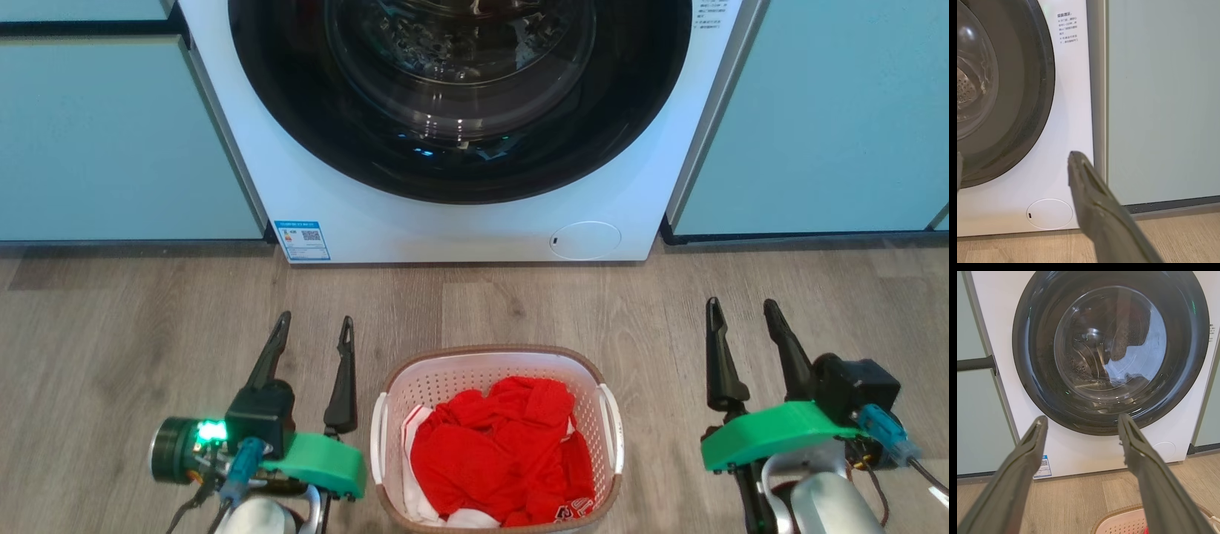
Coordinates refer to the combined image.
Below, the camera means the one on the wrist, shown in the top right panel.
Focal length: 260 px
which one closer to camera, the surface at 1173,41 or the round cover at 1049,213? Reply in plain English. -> Closer: the surface at 1173,41
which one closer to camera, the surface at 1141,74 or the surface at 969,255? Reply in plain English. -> Closer: the surface at 1141,74
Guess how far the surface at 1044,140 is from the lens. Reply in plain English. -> Around 54.0 cm.
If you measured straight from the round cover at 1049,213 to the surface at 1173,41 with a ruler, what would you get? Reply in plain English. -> They're about 45.4 cm apart.
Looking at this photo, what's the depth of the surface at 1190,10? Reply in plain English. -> That's 48.8 cm.
